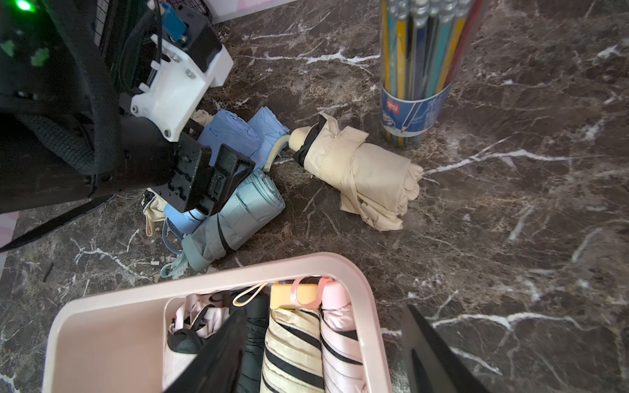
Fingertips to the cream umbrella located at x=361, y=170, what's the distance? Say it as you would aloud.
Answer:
one hundred seventy-seven millimetres
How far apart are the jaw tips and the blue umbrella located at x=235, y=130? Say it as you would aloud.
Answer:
two hundred forty-one millimetres
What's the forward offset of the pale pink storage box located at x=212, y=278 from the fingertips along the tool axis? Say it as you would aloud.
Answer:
sixty-one millimetres
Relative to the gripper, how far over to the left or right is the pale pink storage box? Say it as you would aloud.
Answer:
eighty-one millimetres to the left
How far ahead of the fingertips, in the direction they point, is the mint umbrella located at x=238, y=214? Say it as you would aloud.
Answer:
one hundred ninety-one millimetres
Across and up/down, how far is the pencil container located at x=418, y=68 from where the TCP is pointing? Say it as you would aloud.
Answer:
seventy-four millimetres to the right, ninety-five millimetres up
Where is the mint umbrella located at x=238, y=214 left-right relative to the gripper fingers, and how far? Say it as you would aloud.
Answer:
one hundred six millimetres to the left
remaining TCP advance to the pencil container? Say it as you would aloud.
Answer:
one hundred twenty-six millimetres
